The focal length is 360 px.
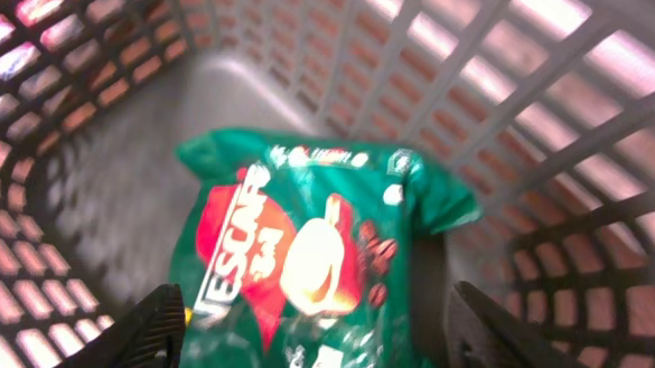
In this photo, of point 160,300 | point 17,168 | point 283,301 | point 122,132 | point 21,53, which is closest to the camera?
point 160,300

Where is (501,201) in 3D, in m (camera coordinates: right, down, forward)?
(0.112, 0.012, 0.236)

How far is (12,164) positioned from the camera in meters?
0.278

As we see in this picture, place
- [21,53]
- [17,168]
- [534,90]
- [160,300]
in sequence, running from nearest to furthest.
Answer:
[160,300], [534,90], [21,53], [17,168]

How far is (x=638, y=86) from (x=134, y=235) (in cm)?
33.0

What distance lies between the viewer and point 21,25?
221 mm

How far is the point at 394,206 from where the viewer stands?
21.3cm

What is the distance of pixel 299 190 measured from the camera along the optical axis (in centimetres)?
22.0

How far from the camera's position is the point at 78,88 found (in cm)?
28.1

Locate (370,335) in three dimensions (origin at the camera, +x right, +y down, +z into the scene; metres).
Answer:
(0.022, 0.077, 0.186)

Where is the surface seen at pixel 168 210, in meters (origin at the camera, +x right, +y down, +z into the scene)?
(-0.135, 0.023, 0.304)

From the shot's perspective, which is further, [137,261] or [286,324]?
[137,261]

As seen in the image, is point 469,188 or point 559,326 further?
point 469,188

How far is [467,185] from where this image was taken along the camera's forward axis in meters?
0.247

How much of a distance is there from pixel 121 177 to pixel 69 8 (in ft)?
0.441

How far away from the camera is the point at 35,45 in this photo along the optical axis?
0.235 metres

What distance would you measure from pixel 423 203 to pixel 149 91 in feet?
0.878

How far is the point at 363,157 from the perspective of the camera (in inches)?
8.92

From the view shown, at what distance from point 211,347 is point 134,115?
23.5 centimetres

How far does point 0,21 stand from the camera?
8.34 inches

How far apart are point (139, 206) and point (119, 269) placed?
53mm

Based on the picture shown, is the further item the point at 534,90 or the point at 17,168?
the point at 17,168

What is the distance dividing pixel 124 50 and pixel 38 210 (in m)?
0.150
